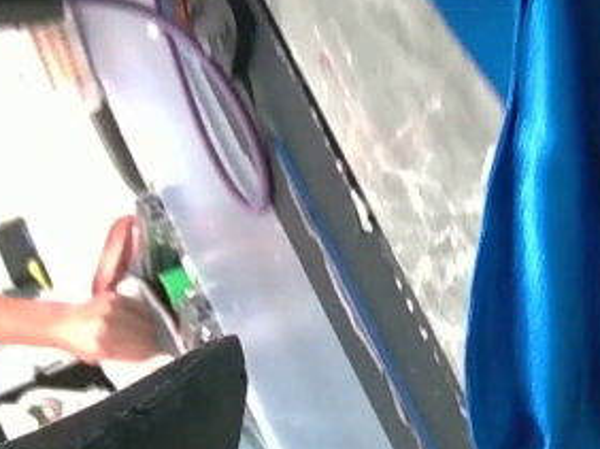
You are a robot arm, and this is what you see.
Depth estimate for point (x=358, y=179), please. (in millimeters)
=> 376 millimetres
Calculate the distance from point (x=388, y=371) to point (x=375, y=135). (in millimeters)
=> 134 millimetres
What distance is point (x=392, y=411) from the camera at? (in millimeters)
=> 437 millimetres
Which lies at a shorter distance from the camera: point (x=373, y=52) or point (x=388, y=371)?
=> point (x=373, y=52)
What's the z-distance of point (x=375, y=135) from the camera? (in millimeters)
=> 339 millimetres
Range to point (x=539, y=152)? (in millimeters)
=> 154 millimetres
